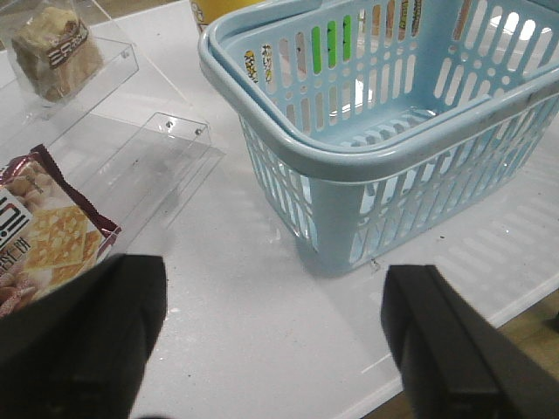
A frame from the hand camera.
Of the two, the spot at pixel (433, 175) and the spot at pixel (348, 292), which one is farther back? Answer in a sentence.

The spot at pixel (348, 292) is deeper.

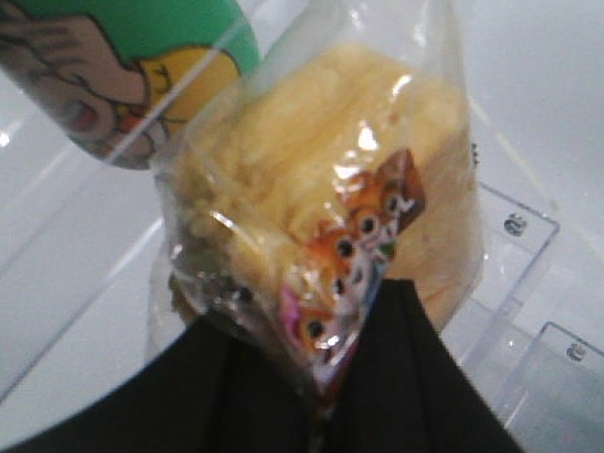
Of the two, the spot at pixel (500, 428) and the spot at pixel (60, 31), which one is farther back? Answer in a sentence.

The spot at pixel (60, 31) is deeper.

